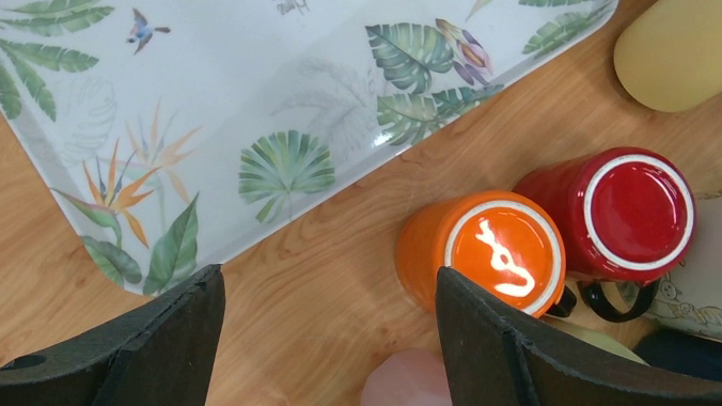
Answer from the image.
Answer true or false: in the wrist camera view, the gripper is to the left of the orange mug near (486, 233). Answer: True.
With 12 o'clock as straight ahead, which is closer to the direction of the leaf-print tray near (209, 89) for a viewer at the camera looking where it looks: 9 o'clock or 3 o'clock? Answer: 9 o'clock.
